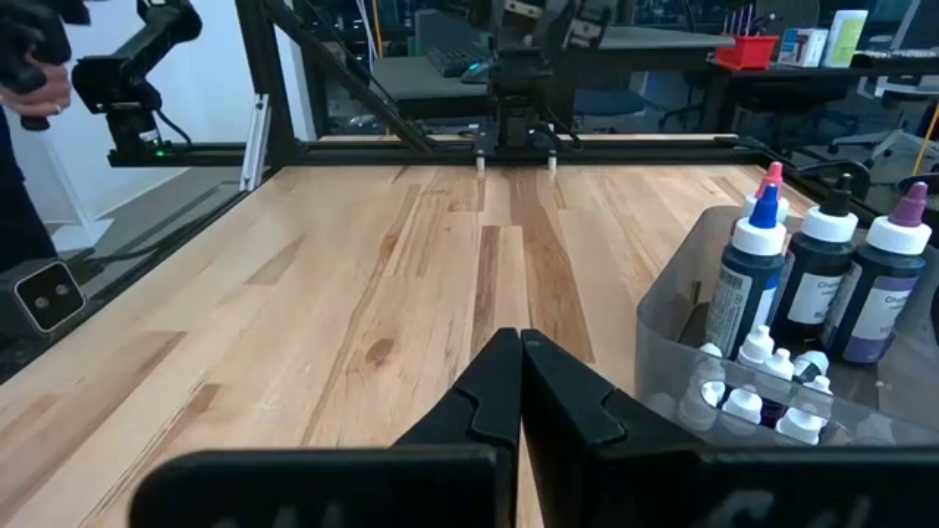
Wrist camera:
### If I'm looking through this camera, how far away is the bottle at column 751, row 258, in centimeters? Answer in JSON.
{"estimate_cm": 28}

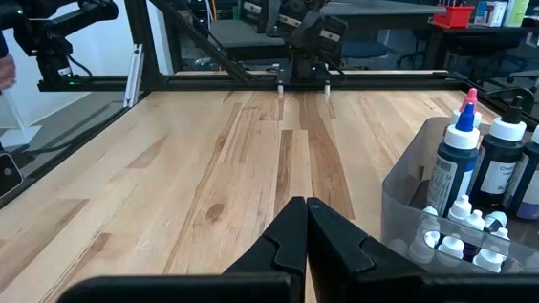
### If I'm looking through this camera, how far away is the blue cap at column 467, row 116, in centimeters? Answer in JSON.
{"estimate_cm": 28}

